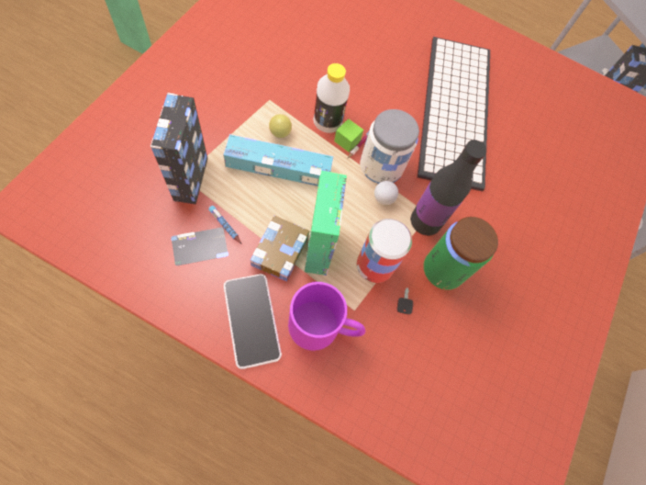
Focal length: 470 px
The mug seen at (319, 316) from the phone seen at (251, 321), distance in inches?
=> Approximately 4.2 inches.
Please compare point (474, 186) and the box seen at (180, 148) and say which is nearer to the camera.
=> The box seen at (180, 148).
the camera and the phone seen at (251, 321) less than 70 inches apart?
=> Yes.
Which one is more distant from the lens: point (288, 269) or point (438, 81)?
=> Point (438, 81).
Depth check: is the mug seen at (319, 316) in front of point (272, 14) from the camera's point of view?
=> Yes.
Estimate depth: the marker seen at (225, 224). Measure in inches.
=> Approximately 31.3 inches.
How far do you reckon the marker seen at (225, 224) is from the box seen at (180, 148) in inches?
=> Approximately 6.5 inches.
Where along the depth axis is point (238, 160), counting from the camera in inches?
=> Approximately 32.3 inches.
